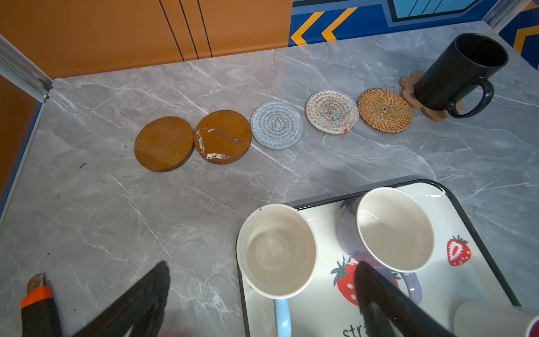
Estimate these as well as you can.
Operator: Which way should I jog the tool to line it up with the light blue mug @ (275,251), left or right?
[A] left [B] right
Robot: B
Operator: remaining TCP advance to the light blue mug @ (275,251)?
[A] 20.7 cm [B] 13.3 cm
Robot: B
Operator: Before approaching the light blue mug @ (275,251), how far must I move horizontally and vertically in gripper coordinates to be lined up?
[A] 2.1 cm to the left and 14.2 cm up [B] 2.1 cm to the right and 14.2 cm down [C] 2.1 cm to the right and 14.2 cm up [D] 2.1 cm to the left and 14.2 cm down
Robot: B
